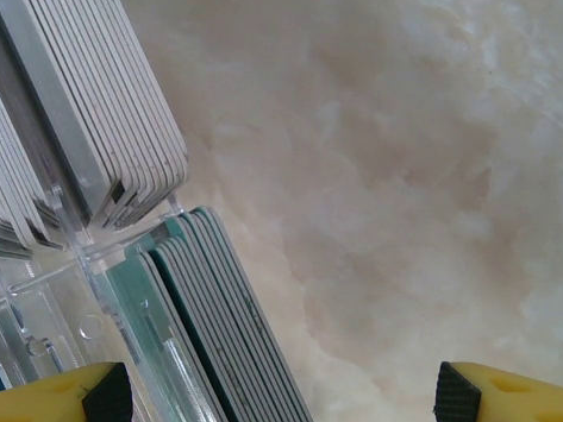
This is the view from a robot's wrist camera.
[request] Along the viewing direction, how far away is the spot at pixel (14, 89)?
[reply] 9.3 centimetres.
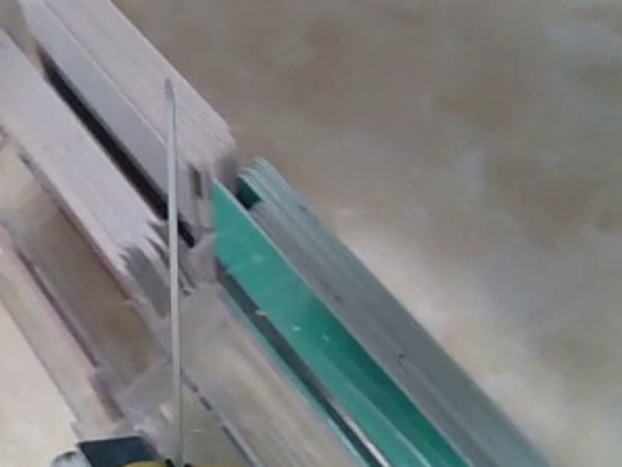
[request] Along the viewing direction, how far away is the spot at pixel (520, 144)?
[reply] 29.2 centimetres.
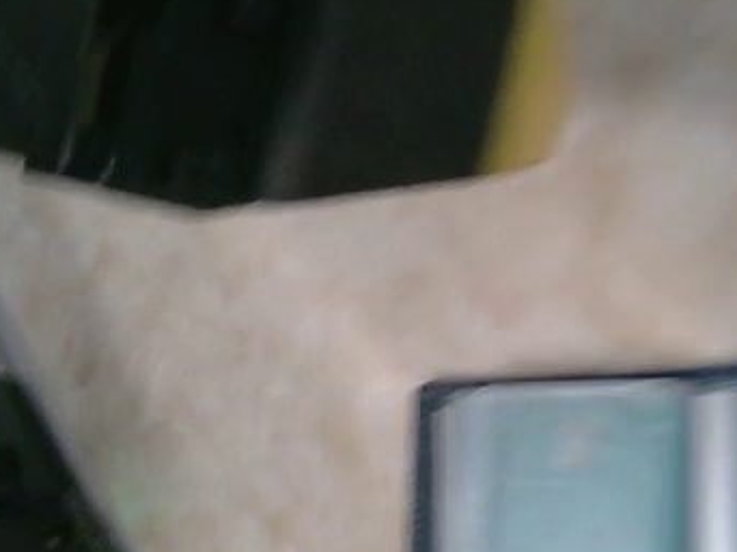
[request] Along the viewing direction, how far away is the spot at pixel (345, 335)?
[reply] 27.8 centimetres.
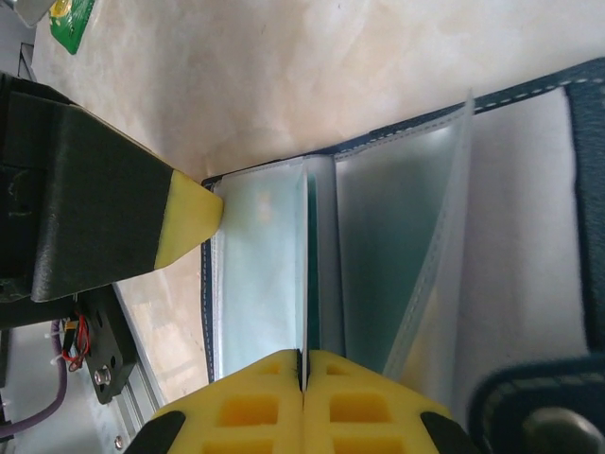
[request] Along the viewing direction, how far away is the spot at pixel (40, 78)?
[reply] 38.4 centimetres.
